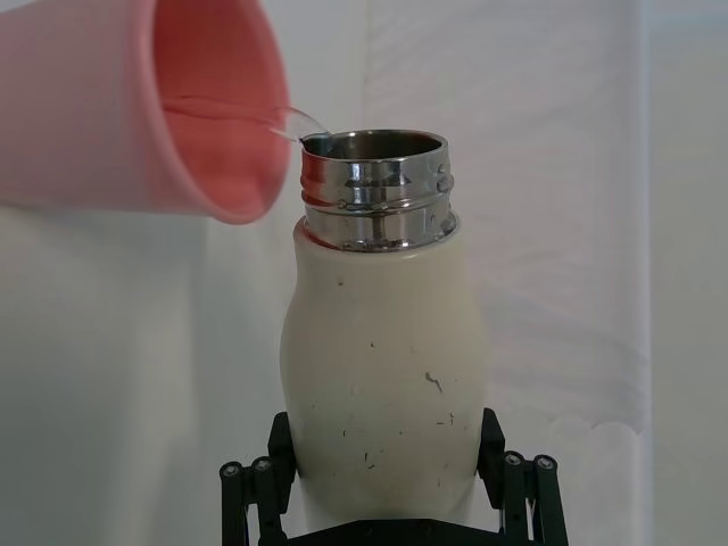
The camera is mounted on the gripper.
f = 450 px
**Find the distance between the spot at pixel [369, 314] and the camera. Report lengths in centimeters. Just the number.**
12

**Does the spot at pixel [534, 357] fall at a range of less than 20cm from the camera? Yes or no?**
No

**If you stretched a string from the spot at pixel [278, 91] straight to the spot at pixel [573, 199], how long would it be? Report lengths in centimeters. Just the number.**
39

